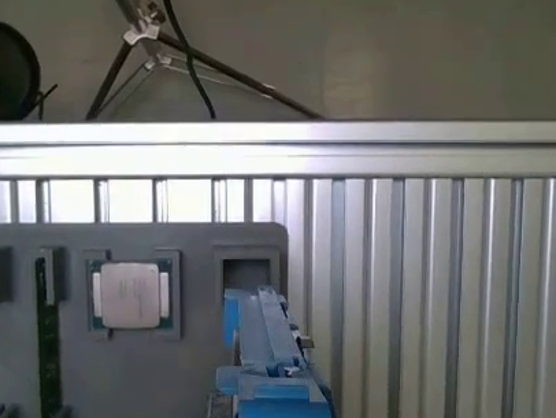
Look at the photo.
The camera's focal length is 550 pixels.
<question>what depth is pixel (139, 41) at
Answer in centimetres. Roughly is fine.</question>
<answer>Around 80 centimetres.</answer>
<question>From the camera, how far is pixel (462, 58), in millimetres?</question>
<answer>1211 millimetres from the camera.</answer>
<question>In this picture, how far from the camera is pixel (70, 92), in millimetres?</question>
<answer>Estimated at 1110 millimetres.</answer>
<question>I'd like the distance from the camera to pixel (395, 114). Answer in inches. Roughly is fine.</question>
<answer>The camera is 47 inches from pixel (395, 114).</answer>
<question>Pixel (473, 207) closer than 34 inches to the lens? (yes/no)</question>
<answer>Yes</answer>
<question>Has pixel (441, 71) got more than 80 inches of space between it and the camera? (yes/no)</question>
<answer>No</answer>
